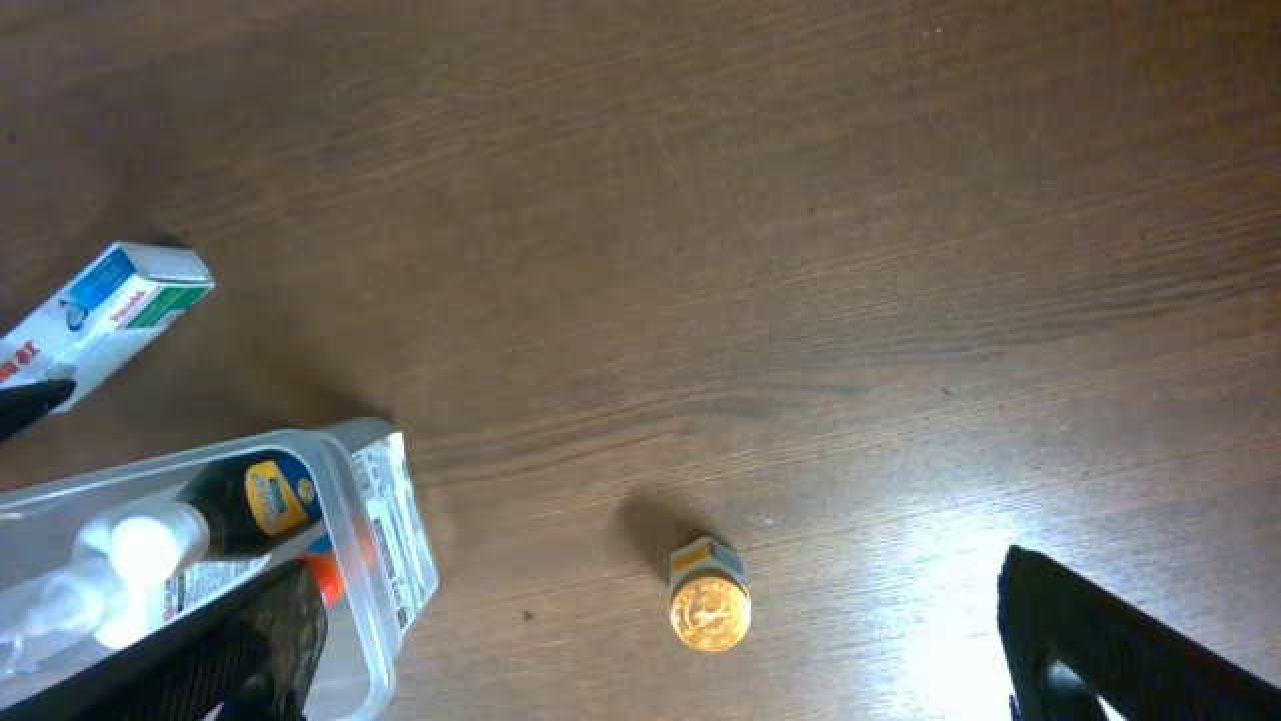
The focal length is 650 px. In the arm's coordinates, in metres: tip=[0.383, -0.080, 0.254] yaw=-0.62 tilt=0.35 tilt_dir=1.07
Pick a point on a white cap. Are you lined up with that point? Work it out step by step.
White cap: pixel (157, 547)
Where the gripper would land: (658, 386)
Offset right in the image ≈ -0.198 m
Offset up in the image ≈ -0.054 m
Image right, in the arm's axes = (cos(yaw), sin(yaw)) = (cos(-0.62), sin(-0.62)) = (0.814, -0.581)
Image up, in the arm's axes = (-sin(yaw), cos(yaw)) = (0.581, 0.814)
Move = offset right × image right + offset up × image up = -0.198 × (0.814, -0.581) + (-0.054) × (0.581, 0.814) = (-0.193, 0.071) m
New position = tip + move = (0.383, -0.080) + (-0.193, 0.071) = (0.190, -0.009) m
Length of the move = √((-0.193)² + 0.071²) = 0.206 m
Lined up (within 0.02 m)? 0.206 ≥ 0.02, so no
